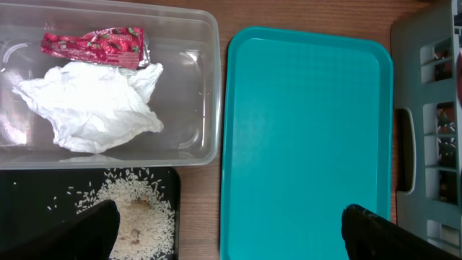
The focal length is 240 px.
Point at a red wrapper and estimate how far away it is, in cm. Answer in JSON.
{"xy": [111, 46], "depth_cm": 32.1}
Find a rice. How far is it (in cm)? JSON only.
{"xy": [146, 228], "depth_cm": 35.6}
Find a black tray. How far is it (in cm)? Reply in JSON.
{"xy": [27, 219], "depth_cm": 33.3}
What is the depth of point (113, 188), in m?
0.352
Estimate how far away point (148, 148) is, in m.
0.365
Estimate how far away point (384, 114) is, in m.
0.427
